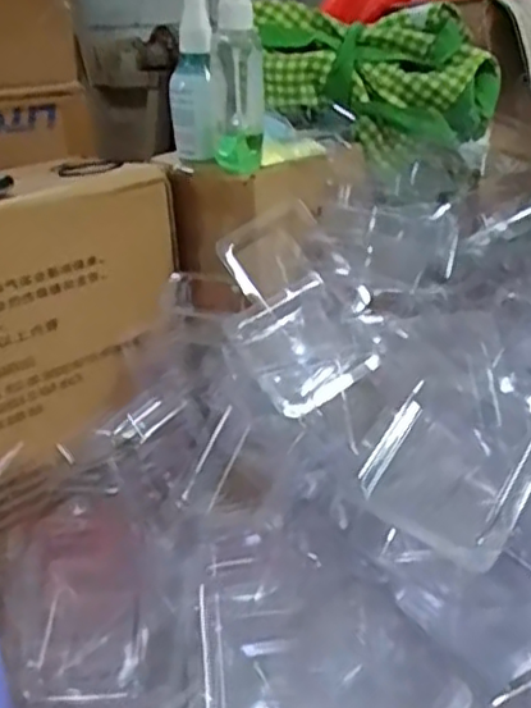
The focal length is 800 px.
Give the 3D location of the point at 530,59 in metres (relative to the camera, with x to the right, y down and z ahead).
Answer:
(0.229, -0.255, 0.697)

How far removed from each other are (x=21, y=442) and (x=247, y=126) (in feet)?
0.894

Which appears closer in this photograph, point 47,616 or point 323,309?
point 47,616

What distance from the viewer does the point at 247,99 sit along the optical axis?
22.47 inches

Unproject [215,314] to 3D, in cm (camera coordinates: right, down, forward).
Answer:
(-3.1, -2.5, 49.7)

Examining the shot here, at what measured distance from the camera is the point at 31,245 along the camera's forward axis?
0.508 m

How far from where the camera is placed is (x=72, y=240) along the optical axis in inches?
20.91

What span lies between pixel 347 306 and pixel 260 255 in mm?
87

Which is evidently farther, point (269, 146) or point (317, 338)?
point (269, 146)

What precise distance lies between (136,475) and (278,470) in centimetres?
9.0

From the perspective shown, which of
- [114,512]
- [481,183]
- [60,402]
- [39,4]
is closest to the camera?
[114,512]

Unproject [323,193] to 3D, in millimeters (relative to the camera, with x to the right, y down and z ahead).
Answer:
(42, -117, 589)

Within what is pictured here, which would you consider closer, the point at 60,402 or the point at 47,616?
the point at 47,616

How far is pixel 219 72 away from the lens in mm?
556

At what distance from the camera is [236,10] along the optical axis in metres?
0.526

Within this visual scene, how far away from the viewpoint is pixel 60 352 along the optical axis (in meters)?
0.551

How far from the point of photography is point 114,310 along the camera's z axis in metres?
0.566

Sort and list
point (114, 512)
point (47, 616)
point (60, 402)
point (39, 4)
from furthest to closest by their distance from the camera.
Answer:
point (39, 4) > point (60, 402) > point (114, 512) > point (47, 616)

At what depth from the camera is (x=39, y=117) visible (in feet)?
2.366

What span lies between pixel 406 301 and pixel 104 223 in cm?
21.1

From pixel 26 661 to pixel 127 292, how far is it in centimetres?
25.3

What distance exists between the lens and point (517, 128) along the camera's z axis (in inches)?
29.30

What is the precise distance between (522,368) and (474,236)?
114 mm
